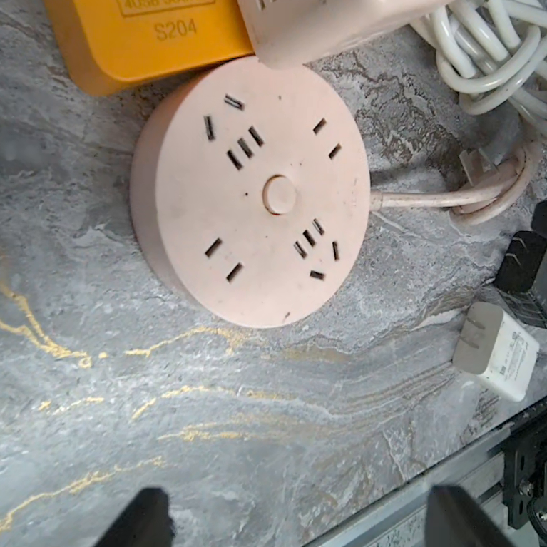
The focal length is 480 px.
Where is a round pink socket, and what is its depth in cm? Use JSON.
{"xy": [251, 192], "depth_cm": 18.6}
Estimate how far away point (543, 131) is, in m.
0.296
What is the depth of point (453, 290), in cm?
31.4
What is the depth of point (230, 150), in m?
0.179
